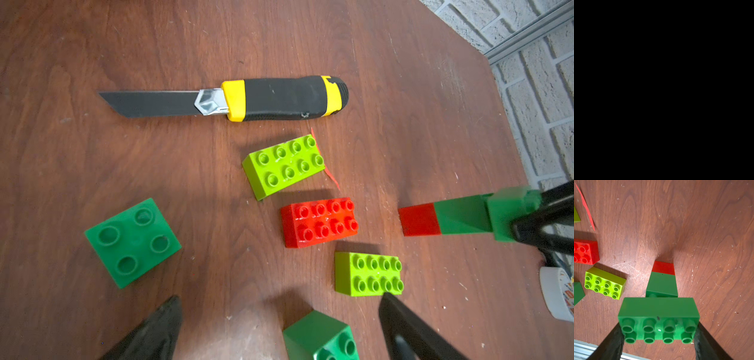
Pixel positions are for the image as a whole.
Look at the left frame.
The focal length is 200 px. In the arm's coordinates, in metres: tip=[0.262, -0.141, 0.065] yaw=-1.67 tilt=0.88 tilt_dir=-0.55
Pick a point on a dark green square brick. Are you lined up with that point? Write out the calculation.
Dark green square brick: at (320, 337)
Where the gripper would land if lowered vertically: (247, 284)
Offset right in the picture ≈ 0.040 m
Offset up in the picture ≈ -0.028 m
Picture right, in the arm's axes = (cos(yaw), sin(yaw)) = (cos(-1.67), sin(-1.67)) = (-0.099, -0.995)
Picture up, in the arm's axes = (-sin(yaw), cos(yaw)) = (0.995, -0.099)
Move = offset right × picture right + offset up × picture up = 0.040 × (-0.099, -0.995) + (-0.028) × (0.995, -0.099) = (-0.032, -0.037) m
New position = tip + move = (0.262, -0.141) + (-0.032, -0.037) = (0.230, -0.178) m
Distance to move = √((-0.032)² + (-0.037)²) = 0.049 m
Lined up (within 0.02 m)? 0.049 ≥ 0.02, so no
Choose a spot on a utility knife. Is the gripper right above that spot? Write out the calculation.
Utility knife: at (280, 98)
Where the gripper would land if lowered vertically: (247, 284)
Offset right in the picture ≈ 0.016 m
Offset up in the picture ≈ 0.137 m
Picture right, in the arm's axes = (cos(yaw), sin(yaw)) = (cos(-1.67), sin(-1.67)) = (-0.099, -0.995)
Picture up, in the arm's axes = (-sin(yaw), cos(yaw)) = (0.995, -0.099)
Move = offset right × picture right + offset up × picture up = 0.016 × (-0.099, -0.995) + 0.137 × (0.995, -0.099) = (0.135, -0.029) m
New position = tip + move = (0.262, -0.141) + (0.135, -0.029) = (0.397, -0.170) m
Distance to move = √(0.135² + (-0.029)²) = 0.138 m
Lined up (within 0.02 m)? 0.138 ≥ 0.02, so no
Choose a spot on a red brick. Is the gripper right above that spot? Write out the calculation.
Red brick: at (320, 222)
Where the gripper would land if lowered vertically: (247, 284)
Offset right in the picture ≈ 0.052 m
Offset up in the picture ≈ 0.040 m
Picture right, in the arm's axes = (cos(yaw), sin(yaw)) = (cos(-1.67), sin(-1.67)) = (-0.099, -0.995)
Picture up, in the arm's axes = (-sin(yaw), cos(yaw)) = (0.995, -0.099)
Move = offset right × picture right + offset up × picture up = 0.052 × (-0.099, -0.995) + 0.040 × (0.995, -0.099) = (0.035, -0.056) m
New position = tip + move = (0.262, -0.141) + (0.035, -0.056) = (0.297, -0.197) m
Distance to move = √(0.035² + (-0.056)²) = 0.066 m
Lined up (within 0.02 m)? 0.066 ≥ 0.02, so no
